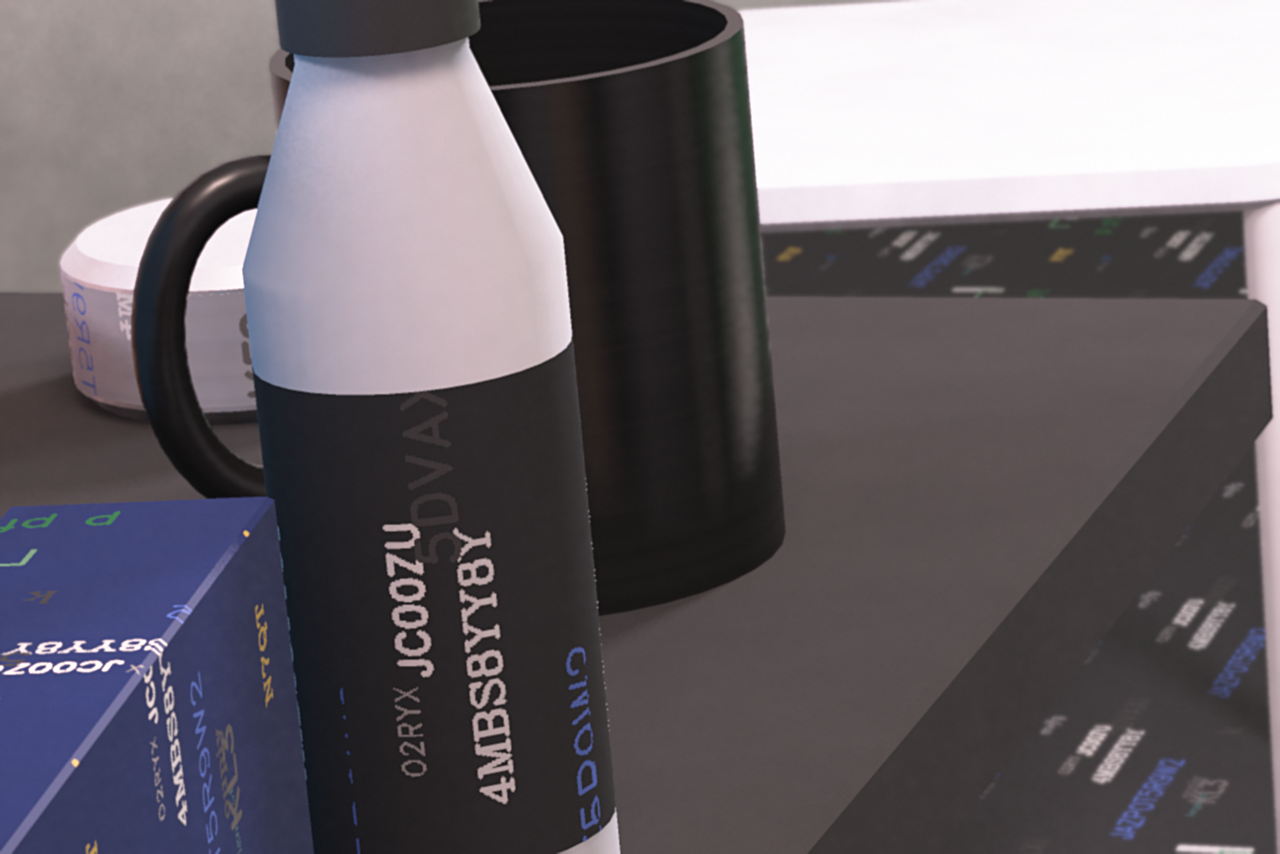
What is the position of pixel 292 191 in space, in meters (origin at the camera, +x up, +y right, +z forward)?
(0.035, -0.051, 0.713)

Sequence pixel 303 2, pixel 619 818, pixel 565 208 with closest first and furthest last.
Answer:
pixel 303 2 < pixel 619 818 < pixel 565 208

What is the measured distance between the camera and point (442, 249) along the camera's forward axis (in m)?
0.706

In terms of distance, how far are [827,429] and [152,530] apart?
340 millimetres

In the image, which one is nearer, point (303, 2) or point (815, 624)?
point (303, 2)

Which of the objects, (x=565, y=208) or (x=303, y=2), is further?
(x=565, y=208)

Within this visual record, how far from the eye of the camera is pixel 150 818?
618 millimetres

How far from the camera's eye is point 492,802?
0.727 m

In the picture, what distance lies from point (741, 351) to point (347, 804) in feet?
0.639

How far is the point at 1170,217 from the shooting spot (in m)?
4.109

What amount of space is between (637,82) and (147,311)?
3.88 inches

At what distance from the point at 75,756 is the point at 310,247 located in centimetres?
14.0

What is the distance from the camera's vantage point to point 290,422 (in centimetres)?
71.8

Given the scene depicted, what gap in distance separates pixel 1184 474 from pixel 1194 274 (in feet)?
9.636

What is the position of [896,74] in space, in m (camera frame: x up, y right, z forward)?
(0.186, 0.135, 2.546)

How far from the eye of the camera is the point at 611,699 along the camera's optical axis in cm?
84.8

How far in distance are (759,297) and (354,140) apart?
214 mm

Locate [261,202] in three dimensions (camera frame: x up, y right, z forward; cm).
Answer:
(3.4, -5.6, 72.2)

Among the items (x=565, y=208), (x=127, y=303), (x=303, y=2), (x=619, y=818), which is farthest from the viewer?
(x=127, y=303)

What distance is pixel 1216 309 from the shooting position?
1.065 metres

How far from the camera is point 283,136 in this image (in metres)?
0.717

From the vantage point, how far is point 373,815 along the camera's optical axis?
2.395 feet
